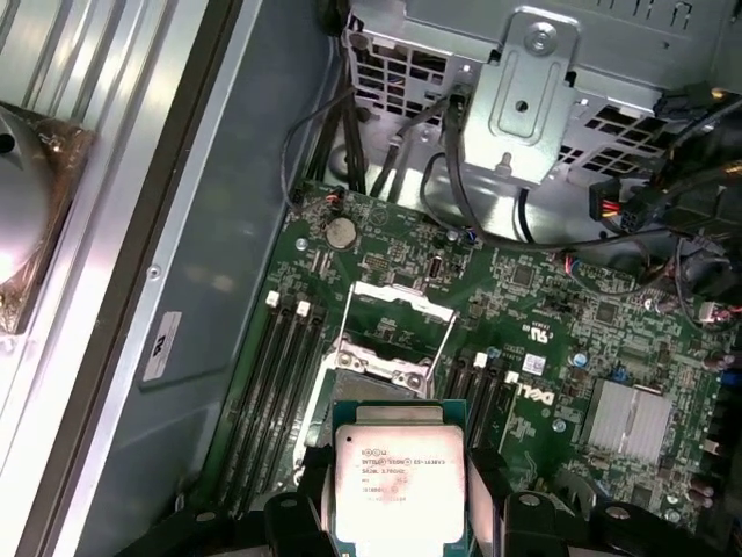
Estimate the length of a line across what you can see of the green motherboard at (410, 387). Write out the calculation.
Physical span ≈ 30.0 cm
Edges: (246, 338), (693, 474)
Span in the image = √((693 − 246)² + (474 − 338)²) = 467 px
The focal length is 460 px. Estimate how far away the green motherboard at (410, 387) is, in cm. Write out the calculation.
Depth = focal length × physical span ÷ span in the image = 460 × 30.0 ÷ 467 = 29.6 cm
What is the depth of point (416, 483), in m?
0.146
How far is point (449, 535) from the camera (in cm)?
14.6
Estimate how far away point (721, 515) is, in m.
0.278
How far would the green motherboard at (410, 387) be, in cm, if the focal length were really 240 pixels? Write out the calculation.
Depth = focal length × physical span ÷ span in the image = 240 × 30.0 ÷ 467 = 15.4 cm
